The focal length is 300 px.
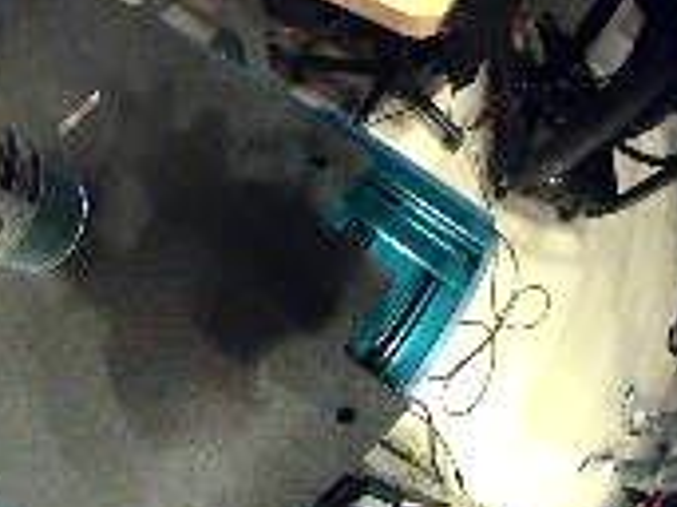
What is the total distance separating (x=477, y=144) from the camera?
41.33 inches

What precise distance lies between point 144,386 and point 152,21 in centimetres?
26.9

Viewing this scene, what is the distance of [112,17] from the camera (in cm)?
15.7

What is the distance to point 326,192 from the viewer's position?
0.519ft

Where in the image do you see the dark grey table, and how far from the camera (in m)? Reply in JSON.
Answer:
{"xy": [180, 394], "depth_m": 0.136}

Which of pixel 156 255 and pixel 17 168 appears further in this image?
pixel 156 255

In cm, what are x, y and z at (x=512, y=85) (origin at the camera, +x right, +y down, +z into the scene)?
(65.2, -51.9, 89.1)

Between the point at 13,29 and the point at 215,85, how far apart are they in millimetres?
326

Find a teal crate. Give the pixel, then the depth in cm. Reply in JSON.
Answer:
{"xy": [421, 267], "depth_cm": 17.6}

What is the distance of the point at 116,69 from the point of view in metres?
0.152

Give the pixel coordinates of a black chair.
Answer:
(556, 21)

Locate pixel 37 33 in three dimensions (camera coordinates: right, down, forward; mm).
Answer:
(-314, -205, 145)

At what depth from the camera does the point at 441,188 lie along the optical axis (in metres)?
0.176

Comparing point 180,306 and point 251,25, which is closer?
point 180,306

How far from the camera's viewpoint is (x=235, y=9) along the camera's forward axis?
1.304 feet

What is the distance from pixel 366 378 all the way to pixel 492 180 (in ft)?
3.536

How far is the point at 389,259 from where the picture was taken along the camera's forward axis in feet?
0.569

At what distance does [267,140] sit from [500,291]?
1.050m

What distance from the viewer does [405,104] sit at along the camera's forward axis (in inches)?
40.85

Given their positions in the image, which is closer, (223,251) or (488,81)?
(223,251)
